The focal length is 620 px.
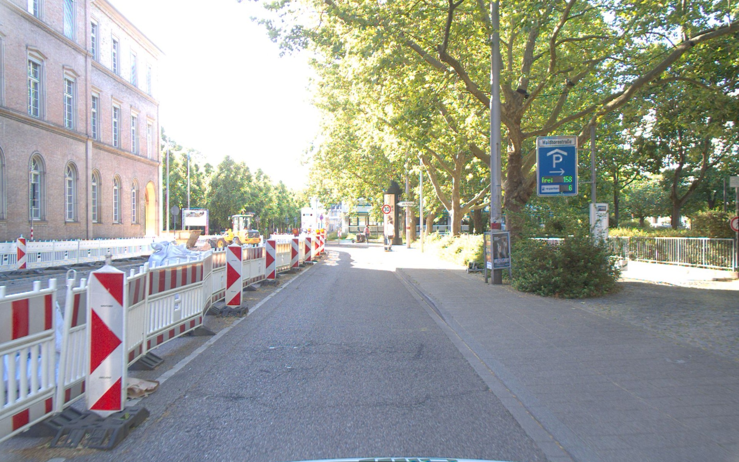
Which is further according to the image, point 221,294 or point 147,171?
point 147,171

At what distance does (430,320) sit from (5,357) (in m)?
7.46

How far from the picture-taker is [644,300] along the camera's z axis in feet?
40.4

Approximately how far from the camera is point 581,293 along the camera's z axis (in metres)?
13.1

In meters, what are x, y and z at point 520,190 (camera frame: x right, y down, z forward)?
(4.46, -1.08, 19.18)

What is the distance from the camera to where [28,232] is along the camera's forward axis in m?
26.0

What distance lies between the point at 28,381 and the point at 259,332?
17.1 feet

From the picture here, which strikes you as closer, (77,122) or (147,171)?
(77,122)

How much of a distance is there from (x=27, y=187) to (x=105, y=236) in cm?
897

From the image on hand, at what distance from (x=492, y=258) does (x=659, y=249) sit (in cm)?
1122

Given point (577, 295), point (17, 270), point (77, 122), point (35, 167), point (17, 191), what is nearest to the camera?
point (577, 295)

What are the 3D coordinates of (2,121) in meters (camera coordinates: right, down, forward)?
(-14.51, -3.93, 24.15)

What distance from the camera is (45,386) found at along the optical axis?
454 cm

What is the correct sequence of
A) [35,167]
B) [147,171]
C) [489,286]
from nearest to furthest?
[489,286] → [35,167] → [147,171]

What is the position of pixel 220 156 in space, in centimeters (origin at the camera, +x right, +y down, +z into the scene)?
(-1725, -753, 6927)

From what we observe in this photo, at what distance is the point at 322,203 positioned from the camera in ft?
259

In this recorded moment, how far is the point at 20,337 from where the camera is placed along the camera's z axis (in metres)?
4.21

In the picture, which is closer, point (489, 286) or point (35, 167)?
point (489, 286)

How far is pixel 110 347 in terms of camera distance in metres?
4.72

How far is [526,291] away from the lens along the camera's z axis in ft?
45.0

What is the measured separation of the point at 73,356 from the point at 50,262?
21.3 m

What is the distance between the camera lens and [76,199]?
3087cm

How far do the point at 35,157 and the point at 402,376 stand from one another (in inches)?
996
